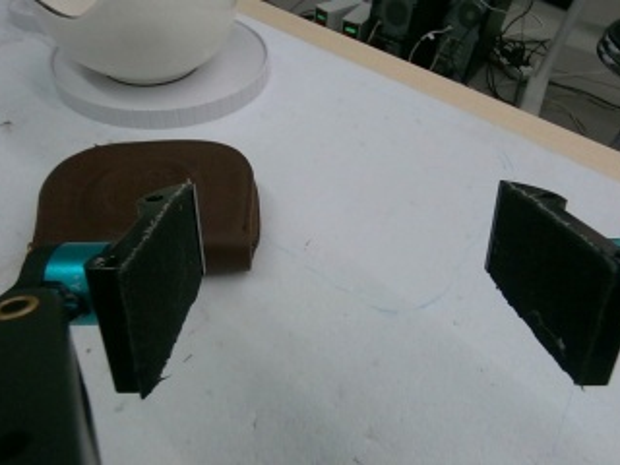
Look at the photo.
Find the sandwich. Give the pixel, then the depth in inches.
I can't find the sandwich in this picture.
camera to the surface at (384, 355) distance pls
I'd estimate 7.7 inches.
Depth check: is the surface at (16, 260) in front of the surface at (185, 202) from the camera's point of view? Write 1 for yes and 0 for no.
0
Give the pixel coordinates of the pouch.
(121, 200)
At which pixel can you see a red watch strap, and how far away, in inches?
I don't see a red watch strap.
